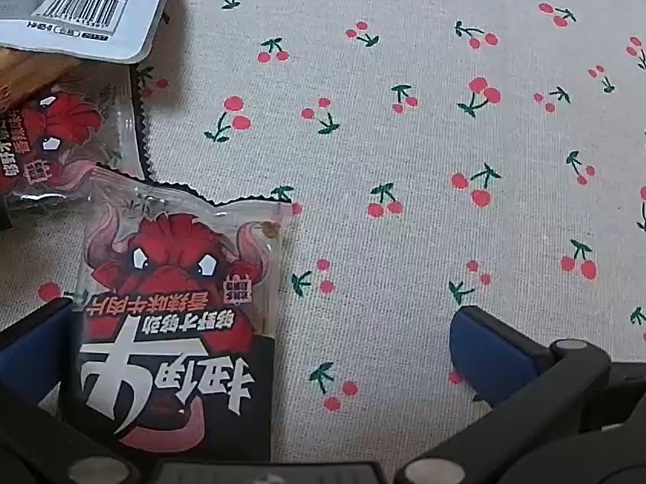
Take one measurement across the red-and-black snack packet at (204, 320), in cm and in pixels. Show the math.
Actual size ~ 4.9 cm
Edge pixels: (76, 308), (275, 328)
Size in the image = sqrt((275 - 76)**2 + (328 - 308)**2) = 200 px
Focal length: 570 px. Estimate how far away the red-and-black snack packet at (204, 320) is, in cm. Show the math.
Distance from the camera = focal length * actual size / size in the image = 570 * 4.9 / 200 = 14.0 cm
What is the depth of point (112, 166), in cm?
16.4
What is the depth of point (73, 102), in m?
0.17
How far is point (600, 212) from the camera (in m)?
0.17
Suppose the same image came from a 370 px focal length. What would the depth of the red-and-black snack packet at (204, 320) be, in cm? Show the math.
Distance from the camera = focal length * actual size / size in the image = 370 * 4.9 / 200 = 9.1 cm
